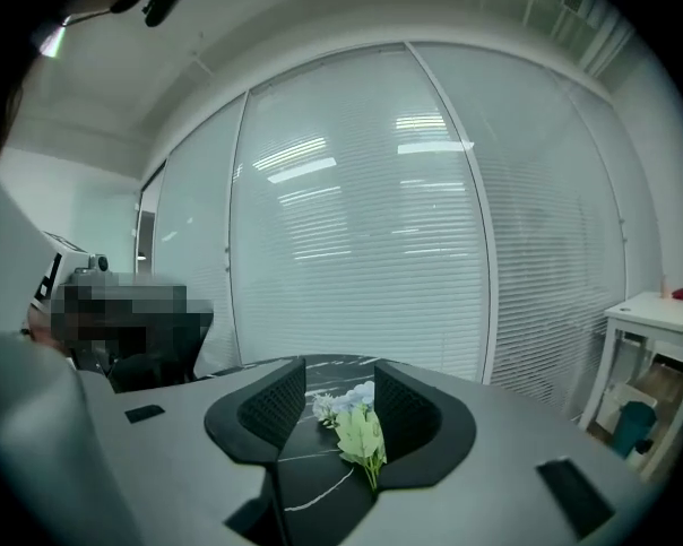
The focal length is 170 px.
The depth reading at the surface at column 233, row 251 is 72.5 cm.
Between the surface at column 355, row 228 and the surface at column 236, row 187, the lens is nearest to the surface at column 355, row 228.
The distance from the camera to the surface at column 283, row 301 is 66.9 cm.
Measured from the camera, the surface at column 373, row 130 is 57.0 cm away.
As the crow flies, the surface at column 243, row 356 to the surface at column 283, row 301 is 38.3 cm.
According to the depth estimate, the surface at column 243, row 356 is 71.6 cm from the camera.
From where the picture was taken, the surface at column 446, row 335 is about 52.3 cm away.
